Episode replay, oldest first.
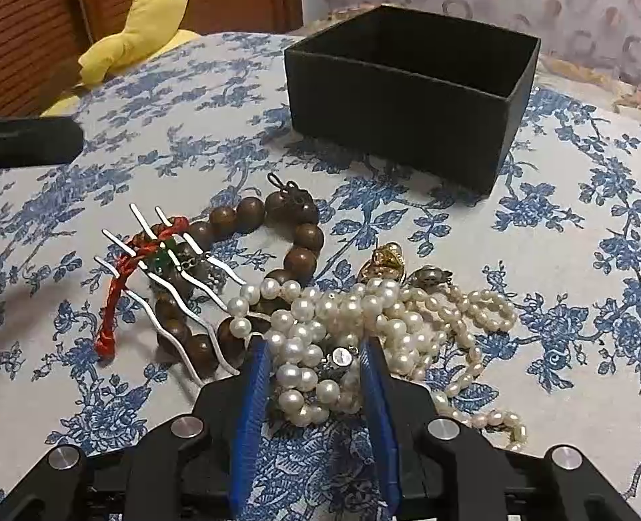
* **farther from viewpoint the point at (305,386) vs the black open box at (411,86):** the black open box at (411,86)
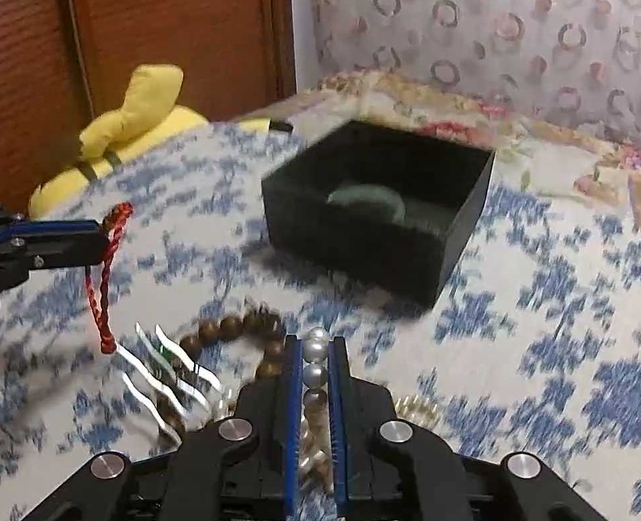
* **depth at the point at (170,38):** 37 in
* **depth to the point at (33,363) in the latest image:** 9 in
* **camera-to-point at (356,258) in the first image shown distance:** 7 in
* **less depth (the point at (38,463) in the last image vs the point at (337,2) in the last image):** the point at (38,463) in the last image
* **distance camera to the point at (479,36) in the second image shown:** 68 in
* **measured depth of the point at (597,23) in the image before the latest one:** 54 in
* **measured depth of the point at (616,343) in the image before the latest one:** 5 in
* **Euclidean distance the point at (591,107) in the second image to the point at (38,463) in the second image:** 89 in
